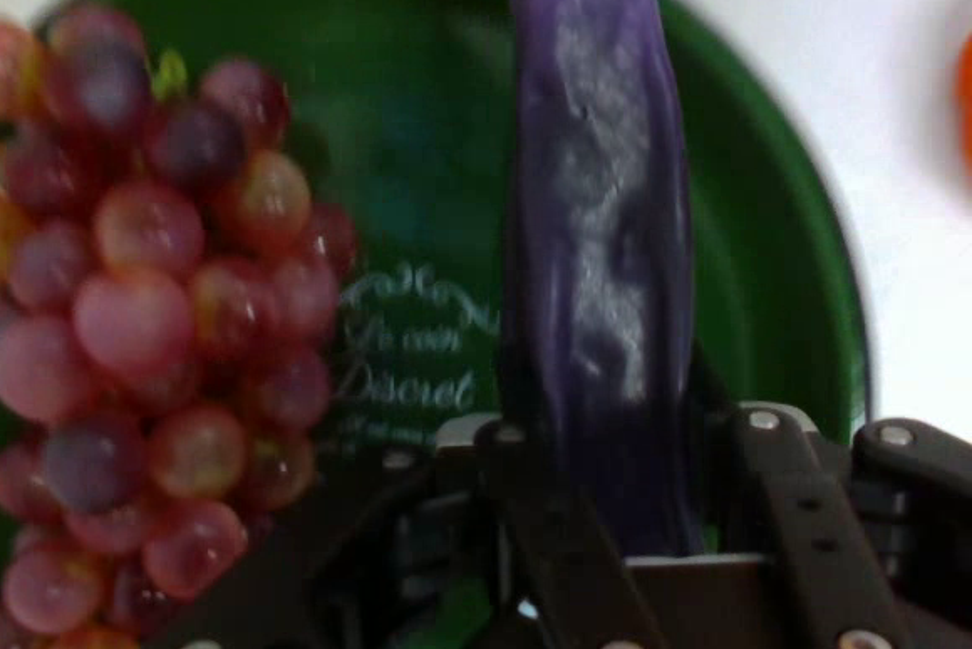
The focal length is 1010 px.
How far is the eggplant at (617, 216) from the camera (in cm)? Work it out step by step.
Real span ≈ 3.2 cm
Edges: (506, 221), (688, 214)
Span in the image = √((688 - 506)² + (221 - 214)²) = 182 px
Depth = focal length · real span / span in the image = 1010 · 3.2 / 182 = 17.8 cm
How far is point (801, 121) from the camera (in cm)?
25.0
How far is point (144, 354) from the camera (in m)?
0.20
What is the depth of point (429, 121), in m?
0.25
